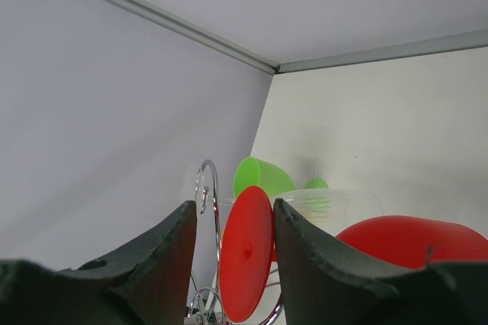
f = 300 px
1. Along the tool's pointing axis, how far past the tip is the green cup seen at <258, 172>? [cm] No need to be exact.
25 cm along the approach axis.
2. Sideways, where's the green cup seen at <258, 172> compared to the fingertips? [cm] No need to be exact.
I'd say 4 cm right.
